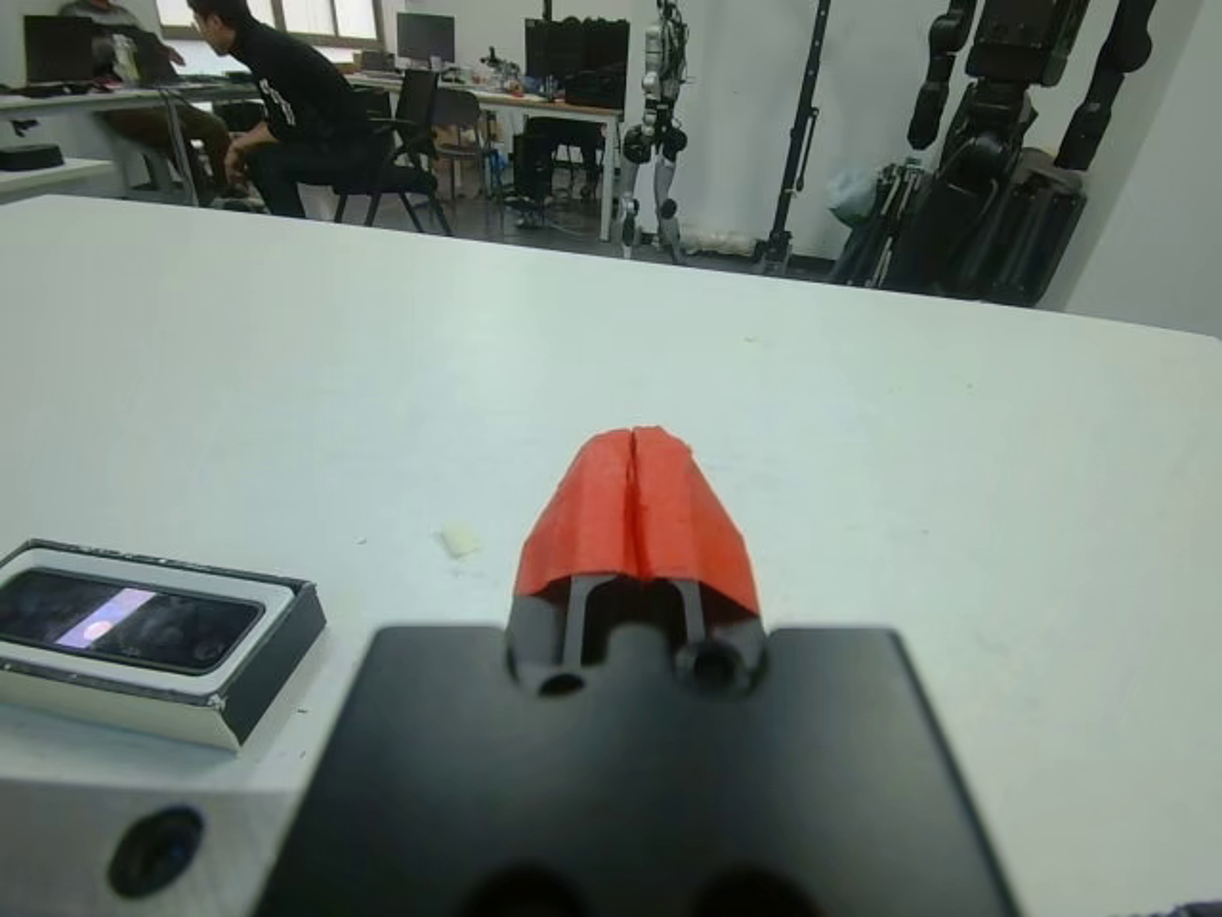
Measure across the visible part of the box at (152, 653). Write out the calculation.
Actual size ≈ 5.4 cm
Edges: (141, 732), (167, 560)
Size in the image = √((167 − 141)² + (732 − 560)²) = 174 px
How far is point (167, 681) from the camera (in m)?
0.15
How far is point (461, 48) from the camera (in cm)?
315.4
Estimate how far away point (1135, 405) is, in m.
0.42
